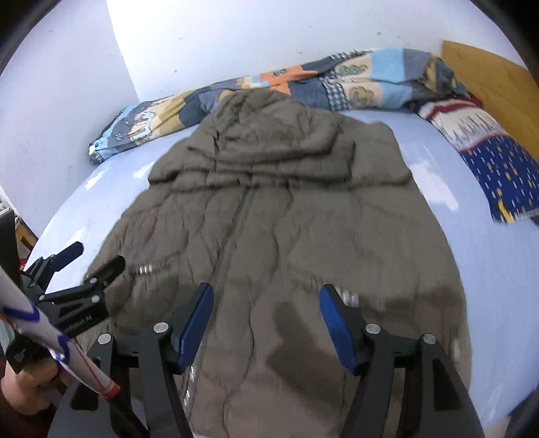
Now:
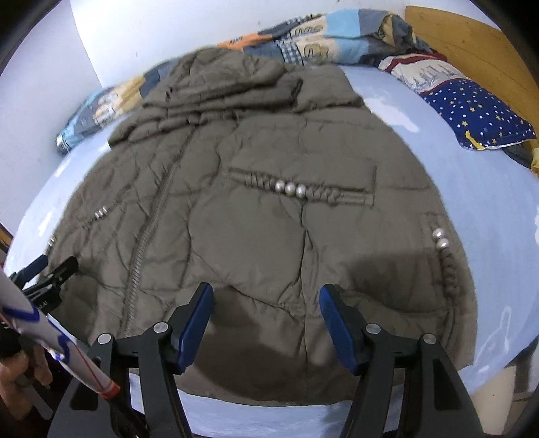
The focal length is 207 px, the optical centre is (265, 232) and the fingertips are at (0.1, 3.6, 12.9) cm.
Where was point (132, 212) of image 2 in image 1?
[186, 286]
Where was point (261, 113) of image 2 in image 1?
[315, 185]
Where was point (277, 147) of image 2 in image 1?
[335, 245]
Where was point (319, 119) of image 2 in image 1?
[373, 206]
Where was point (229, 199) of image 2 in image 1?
[291, 304]
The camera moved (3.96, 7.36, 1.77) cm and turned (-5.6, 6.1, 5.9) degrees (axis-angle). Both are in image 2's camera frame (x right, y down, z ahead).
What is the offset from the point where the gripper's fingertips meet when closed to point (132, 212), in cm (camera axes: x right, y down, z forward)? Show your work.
In image 1: (186, 286)
Lens distortion: too large to triangulate
Depth ≈ 19.0 cm
Right of the camera ≈ -14.4 cm
Down from the camera ≈ -2.2 cm
From the fingertips = (right, down, depth) - fingertips = (-14.4, -2.2, 19.0) - (0.1, 3.6, 12.9) = (-14.5, -5.8, 6.1) cm
Between the fingers? no
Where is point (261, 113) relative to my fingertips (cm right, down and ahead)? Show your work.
In image 1: (315, 185)
Lens distortion: too large to triangulate
Depth ≈ 26.4 cm
Right of the camera ≈ -0.6 cm
Down from the camera ≈ -17.2 cm
From the fingertips = (right, down, depth) - fingertips = (-0.6, -17.2, 26.4) - (0.1, 3.6, 12.9) = (-0.7, -20.8, 13.5) cm
Between the fingers? no
